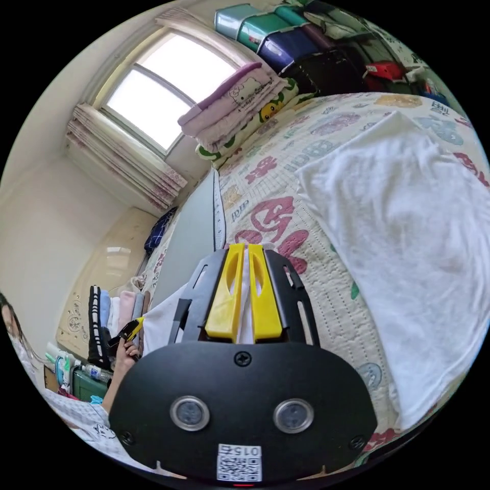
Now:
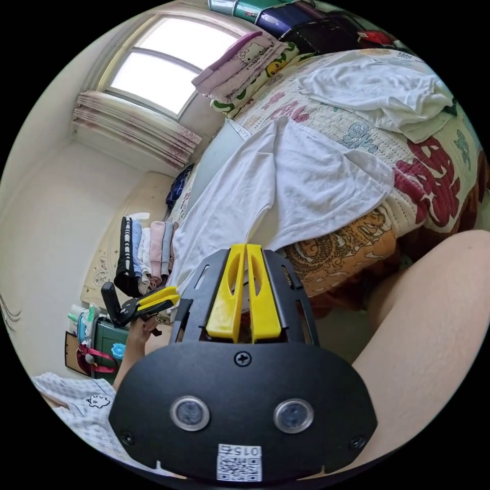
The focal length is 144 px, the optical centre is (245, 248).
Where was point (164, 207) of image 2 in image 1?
[142, 252]
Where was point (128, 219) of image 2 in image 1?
[96, 291]
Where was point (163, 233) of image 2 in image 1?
[132, 305]
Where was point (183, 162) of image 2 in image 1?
[167, 204]
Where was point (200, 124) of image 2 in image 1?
[187, 165]
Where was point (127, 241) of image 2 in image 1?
[95, 322]
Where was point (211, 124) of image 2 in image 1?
[198, 167]
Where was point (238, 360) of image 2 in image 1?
on the gripper
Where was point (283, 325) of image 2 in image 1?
on the gripper
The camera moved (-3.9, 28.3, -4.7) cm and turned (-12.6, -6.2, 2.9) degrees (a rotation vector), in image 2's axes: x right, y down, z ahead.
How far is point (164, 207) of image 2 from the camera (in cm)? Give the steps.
In image 1: (142, 252)
Lens distortion: too large to triangulate
Depth by eye ≈ 165.1 cm
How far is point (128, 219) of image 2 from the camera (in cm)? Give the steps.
In image 1: (96, 291)
Lens distortion: too large to triangulate
Depth by eye ≈ 61.8 cm
